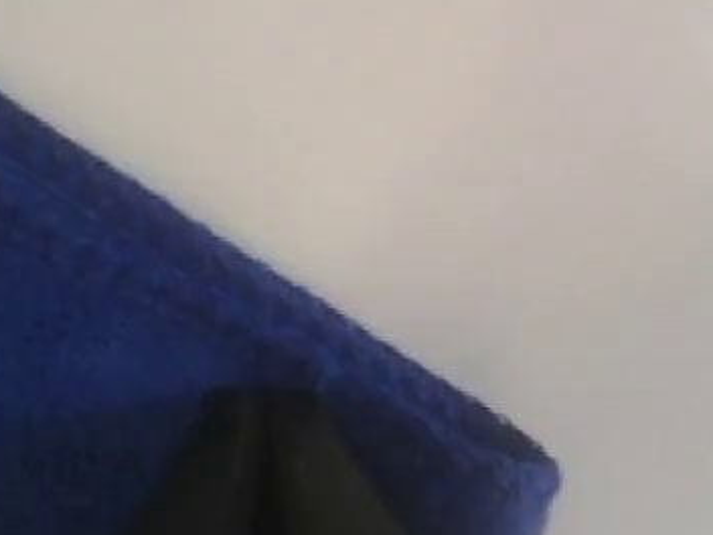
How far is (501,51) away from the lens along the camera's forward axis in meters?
0.116

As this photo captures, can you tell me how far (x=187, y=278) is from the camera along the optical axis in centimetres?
11.2

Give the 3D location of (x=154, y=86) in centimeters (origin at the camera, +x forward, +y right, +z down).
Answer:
(10.8, -2.2, -2.0)

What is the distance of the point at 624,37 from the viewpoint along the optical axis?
0.119 meters

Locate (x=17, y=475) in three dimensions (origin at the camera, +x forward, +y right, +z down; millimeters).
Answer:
(113, -39, 24)

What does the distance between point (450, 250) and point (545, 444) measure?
27mm

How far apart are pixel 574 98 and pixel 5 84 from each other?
65 millimetres

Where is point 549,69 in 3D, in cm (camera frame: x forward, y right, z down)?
(11.8, 2.2, -2.3)

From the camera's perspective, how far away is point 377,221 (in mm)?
116

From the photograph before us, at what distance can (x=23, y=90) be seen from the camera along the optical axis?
105mm

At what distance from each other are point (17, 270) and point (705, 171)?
8.1 cm

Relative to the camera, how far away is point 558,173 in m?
0.120

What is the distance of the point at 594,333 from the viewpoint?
124mm

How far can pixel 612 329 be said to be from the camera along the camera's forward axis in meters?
0.124

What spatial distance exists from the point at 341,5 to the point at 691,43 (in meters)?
0.042

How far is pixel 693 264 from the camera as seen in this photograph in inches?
4.93

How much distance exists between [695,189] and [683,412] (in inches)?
1.07
